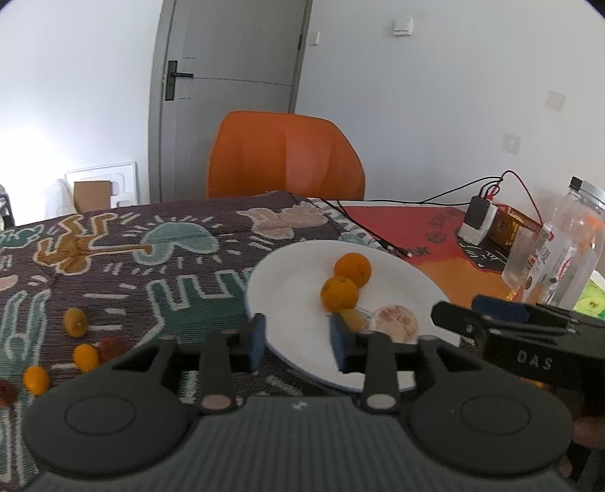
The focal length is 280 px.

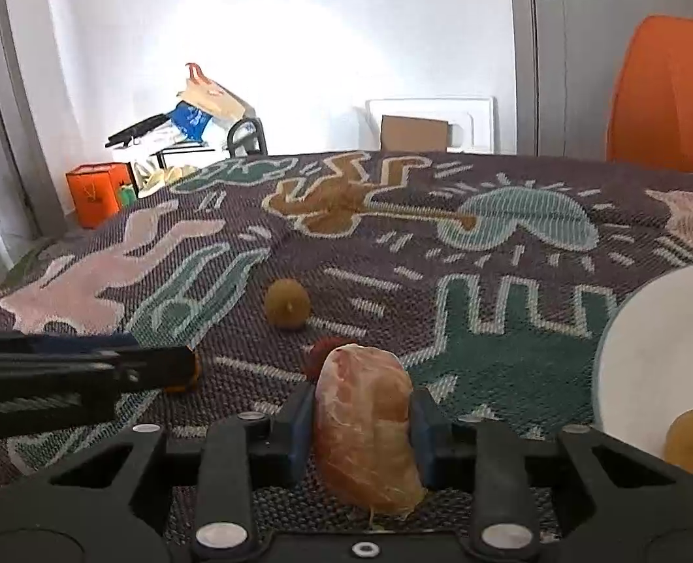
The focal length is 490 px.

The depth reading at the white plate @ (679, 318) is 185 millimeters.
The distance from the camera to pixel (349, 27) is 1568 millimeters.
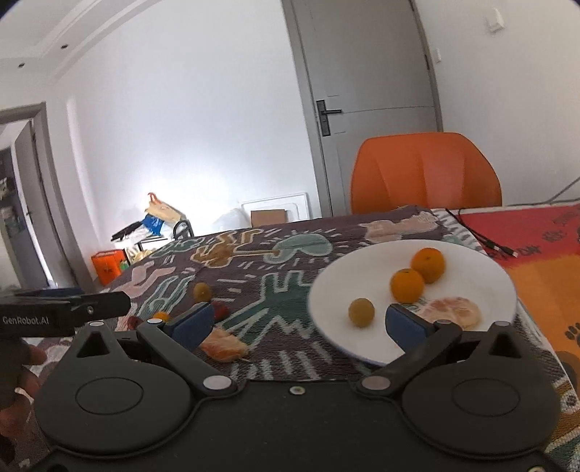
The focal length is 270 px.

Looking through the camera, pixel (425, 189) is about 757 millimeters away.
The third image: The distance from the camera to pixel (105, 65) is 1540 millimeters.
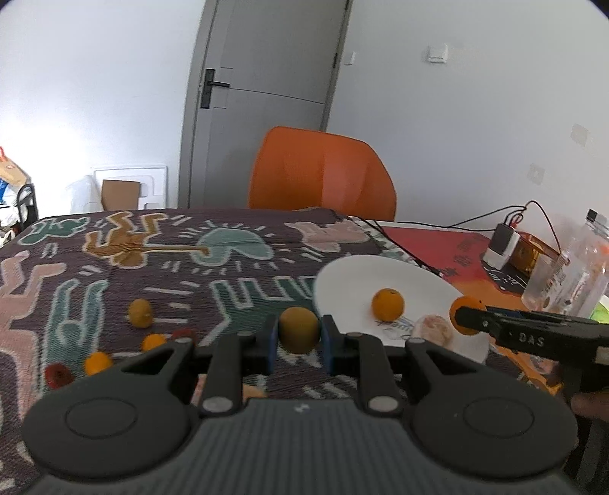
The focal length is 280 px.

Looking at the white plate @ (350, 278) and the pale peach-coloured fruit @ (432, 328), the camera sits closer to the pale peach-coloured fruit.
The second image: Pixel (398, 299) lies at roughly 276 millimeters from the camera.
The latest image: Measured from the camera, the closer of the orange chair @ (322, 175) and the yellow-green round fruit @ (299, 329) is the yellow-green round fruit.
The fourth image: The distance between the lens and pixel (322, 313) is 247 millimeters.
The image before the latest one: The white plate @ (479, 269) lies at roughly 245 millimeters from the camera.
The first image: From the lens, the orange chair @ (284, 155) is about 787 millimeters away.
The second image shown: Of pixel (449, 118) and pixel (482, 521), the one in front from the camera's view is pixel (482, 521).
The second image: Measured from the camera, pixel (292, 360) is 248 millimeters away.
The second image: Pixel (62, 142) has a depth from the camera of 2319 millimeters.
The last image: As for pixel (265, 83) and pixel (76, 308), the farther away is pixel (265, 83).
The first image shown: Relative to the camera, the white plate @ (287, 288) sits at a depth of 280 millimeters.
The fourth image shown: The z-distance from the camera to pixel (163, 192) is 1496 millimeters.
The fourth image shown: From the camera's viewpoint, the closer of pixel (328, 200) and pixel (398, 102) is pixel (328, 200).
